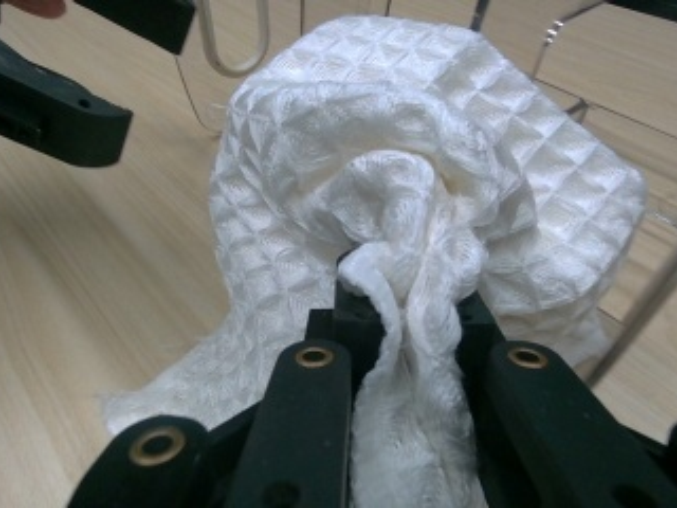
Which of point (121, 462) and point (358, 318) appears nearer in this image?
point (121, 462)

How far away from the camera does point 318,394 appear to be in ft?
0.204

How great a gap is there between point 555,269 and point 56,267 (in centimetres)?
21.2

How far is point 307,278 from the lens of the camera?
10.3cm

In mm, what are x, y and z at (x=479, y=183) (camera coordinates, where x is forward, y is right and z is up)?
(86, 27, 13)

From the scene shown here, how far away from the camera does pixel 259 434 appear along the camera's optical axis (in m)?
0.055

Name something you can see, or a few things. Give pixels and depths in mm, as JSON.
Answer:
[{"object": "cloth", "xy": [413, 136], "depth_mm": 86}]

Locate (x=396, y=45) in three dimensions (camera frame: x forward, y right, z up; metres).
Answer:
(0.120, 0.015, 0.055)

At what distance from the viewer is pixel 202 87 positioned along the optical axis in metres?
0.327

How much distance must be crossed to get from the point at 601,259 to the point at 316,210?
0.062 meters

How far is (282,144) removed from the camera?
0.316ft

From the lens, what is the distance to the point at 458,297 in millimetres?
82

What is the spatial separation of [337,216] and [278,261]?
24 mm

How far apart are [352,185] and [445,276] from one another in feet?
0.081

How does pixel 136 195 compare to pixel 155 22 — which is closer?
pixel 155 22

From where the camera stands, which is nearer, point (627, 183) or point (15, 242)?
point (627, 183)

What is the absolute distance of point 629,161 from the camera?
26.7 cm

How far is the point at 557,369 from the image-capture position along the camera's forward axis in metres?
0.065
